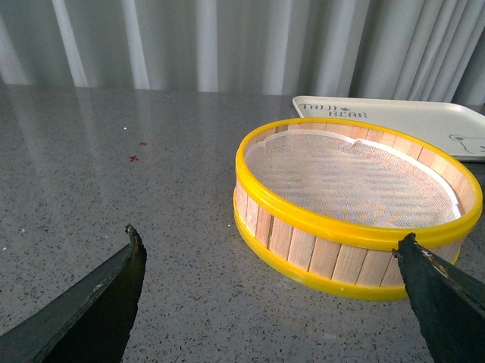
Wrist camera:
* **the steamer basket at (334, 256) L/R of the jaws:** right
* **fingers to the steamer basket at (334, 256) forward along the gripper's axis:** 3.3 inches
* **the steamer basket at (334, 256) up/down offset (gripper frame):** down: 3.2 inches
